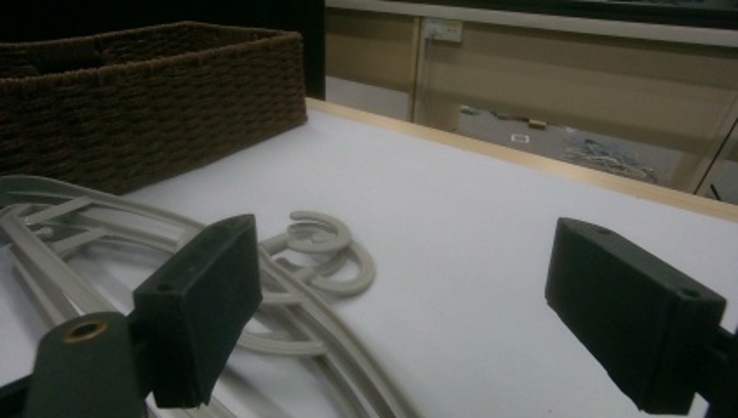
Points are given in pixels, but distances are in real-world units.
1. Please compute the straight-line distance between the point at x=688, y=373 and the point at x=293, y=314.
~0.20 m
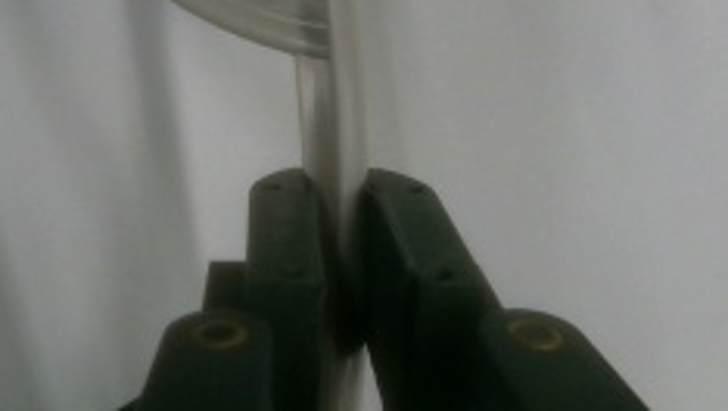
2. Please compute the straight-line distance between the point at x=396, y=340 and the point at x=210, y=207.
~0.09 m
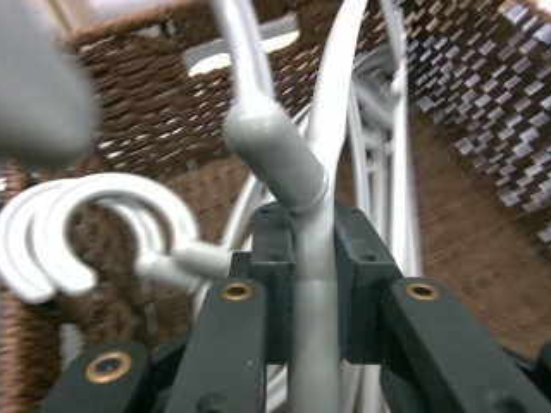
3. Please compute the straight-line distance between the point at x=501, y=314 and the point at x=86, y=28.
~0.28 m
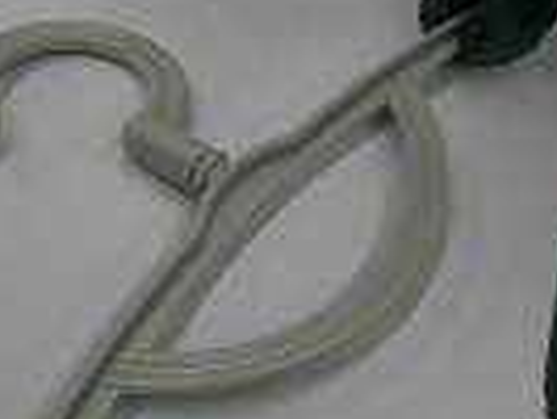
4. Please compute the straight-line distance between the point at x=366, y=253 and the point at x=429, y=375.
~0.03 m
